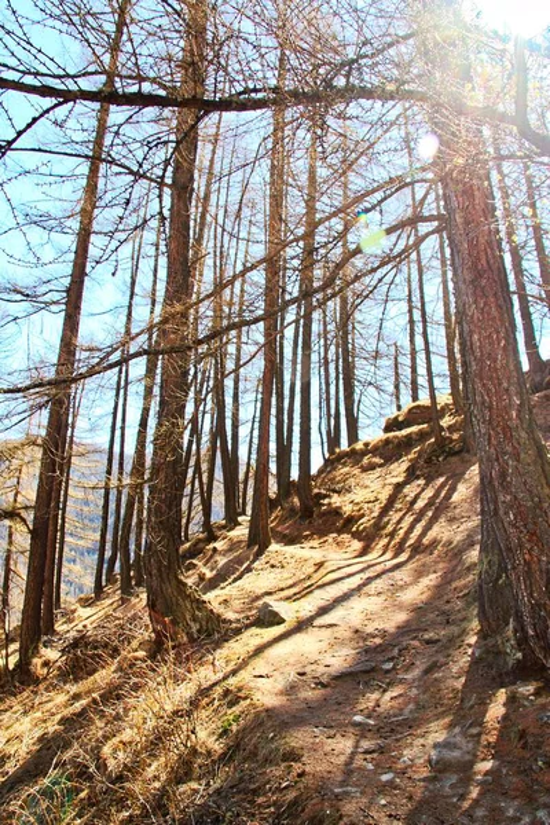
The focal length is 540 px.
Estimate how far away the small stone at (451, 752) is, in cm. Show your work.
Opposite edges: (429, 752), (473, 752)
True size ~ 23.4 cm
Size in the image = 473 - 429 = 44 px
Depth = focal length * true size / size in the image = 540 * 23.4 / 44 = 287.2 cm
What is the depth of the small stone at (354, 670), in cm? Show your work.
Opposite edges: (333, 674), (376, 664)
True size ~ 37.1 cm
Size in the image = sqrt((376 - 333)**2 + (674 - 664)**2) = 44 px
Depth = focal length * true size / size in the image = 540 * 37.1 / 44 = 455.3 cm
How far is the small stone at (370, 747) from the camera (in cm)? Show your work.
Opposite edges: (358, 749), (381, 747)
True size ~ 13.4 cm
Size in the image = sqrt((381 - 358)**2 + (749 - 747)**2) = 23 px
Depth = focal length * true size / size in the image = 540 * 13.4 / 23 = 314.6 cm
